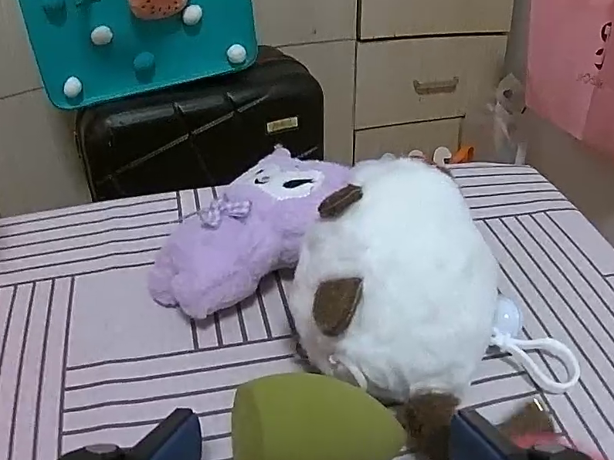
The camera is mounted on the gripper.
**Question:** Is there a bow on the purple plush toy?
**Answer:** Yes, the purple plush toy has a small bow on it.

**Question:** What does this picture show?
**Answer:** A gripper reaches toward a green object on a striped cloth, with a purple plush toy and a round white and brown plush toy lying nearby and a black case and drawers behind them.

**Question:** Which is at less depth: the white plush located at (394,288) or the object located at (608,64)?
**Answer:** The white plush.

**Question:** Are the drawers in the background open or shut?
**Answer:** Shut

